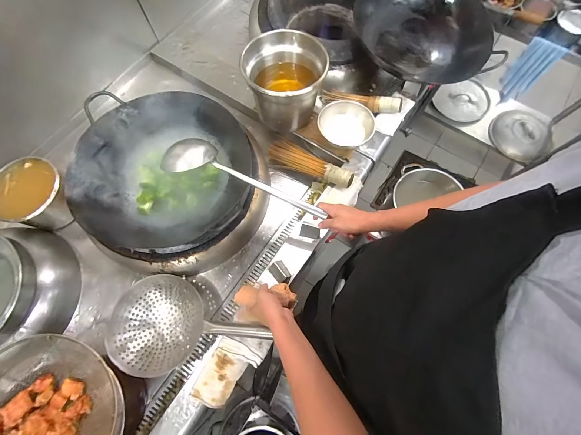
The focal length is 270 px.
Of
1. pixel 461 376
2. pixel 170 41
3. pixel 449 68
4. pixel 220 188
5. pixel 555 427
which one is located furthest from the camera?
pixel 170 41

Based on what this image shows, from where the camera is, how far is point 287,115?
816 millimetres

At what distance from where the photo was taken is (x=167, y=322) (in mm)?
730

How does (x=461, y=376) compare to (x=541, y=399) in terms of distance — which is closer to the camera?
(x=541, y=399)

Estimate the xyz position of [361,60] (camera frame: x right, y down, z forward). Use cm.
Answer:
(24.9, -54.9, 95.1)

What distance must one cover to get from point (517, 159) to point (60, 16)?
2.170 metres

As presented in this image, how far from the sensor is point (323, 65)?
777 mm

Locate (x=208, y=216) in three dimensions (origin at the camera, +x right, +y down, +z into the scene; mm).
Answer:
(-193, -1, 643)

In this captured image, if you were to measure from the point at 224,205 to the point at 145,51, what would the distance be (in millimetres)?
805

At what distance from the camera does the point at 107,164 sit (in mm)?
712

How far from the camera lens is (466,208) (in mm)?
326

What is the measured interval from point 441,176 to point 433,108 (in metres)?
0.799

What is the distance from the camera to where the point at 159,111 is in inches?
30.13

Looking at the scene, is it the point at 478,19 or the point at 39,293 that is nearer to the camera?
the point at 39,293

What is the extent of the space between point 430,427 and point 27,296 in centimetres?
93.8

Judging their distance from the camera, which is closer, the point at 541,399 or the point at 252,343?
the point at 541,399

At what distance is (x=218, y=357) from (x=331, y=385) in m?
0.332

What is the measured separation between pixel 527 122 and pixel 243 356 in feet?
6.089

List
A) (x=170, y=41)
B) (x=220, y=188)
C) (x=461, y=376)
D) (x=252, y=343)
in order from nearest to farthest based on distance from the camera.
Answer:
(x=461, y=376) → (x=252, y=343) → (x=220, y=188) → (x=170, y=41)

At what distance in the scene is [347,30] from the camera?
1202 mm

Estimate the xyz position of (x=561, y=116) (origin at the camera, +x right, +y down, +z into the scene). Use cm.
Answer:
(150.8, -56.2, 151.4)

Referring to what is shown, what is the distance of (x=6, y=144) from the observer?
81.5 cm

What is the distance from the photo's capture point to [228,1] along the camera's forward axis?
46.73 inches
